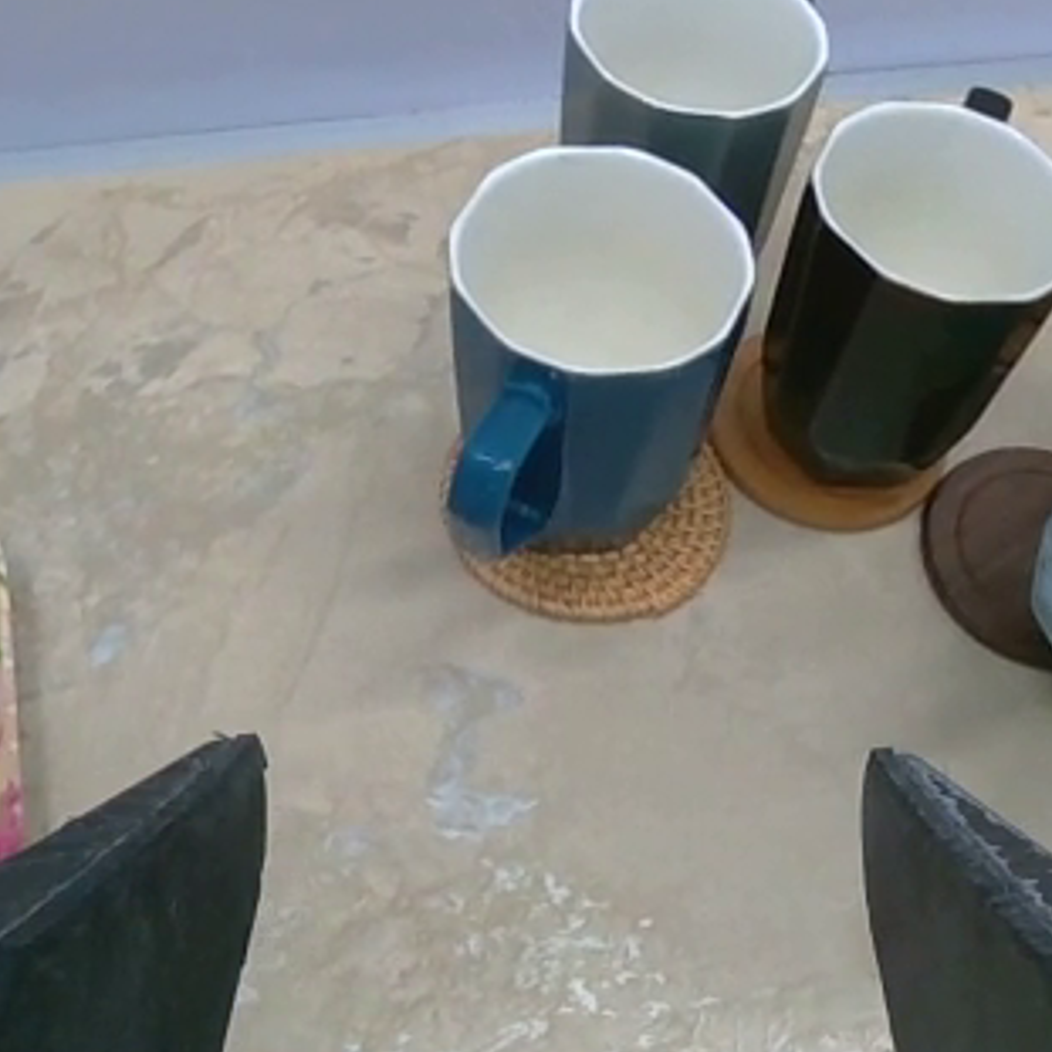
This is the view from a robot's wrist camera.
How far is the dark brown coaster @ (986, 519) from where the picture was taken? Tell me briefly.

Somewhere near 46.9 centimetres.

The dark blue cup @ (600, 268): how long? Tell me briefly.

Estimated 11.8 centimetres.

How much is the width of the dark blue cup @ (600, 268)? Tell me briefly.

7.4 centimetres

Which is farther out, the woven coaster @ (630, 580) or the dark blue cup @ (600, 268)? Tell me briefly.

That would be the woven coaster.

